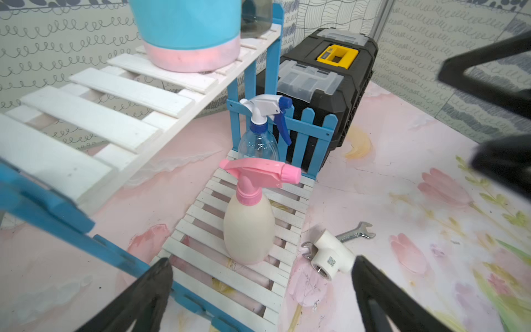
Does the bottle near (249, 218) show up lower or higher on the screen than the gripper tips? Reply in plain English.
In the image, the bottle near (249, 218) appears higher than the gripper tips.
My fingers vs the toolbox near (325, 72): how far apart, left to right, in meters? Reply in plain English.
To be in line with the toolbox near (325, 72), the fingertips should slide 0.129 meters right.
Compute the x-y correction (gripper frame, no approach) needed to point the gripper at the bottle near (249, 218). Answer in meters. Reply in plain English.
The sideways and vertical offset from the gripper's axis to the bottle near (249, 218) is 0.015 meters left and 0.073 meters down.
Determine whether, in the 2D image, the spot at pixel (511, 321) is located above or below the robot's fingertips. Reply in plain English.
The spot at pixel (511, 321) appears below the robot's fingertips in the 2D image.
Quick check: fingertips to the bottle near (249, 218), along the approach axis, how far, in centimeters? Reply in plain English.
Ignoring sideways offset, the bottle near (249, 218) is ahead of the fingertips along the gripper's pointing direction by 11.2 centimeters.
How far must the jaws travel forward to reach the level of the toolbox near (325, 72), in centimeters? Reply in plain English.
Along where the gripper points, the separation between its tips and the toolbox near (325, 72) is 35.4 centimeters.
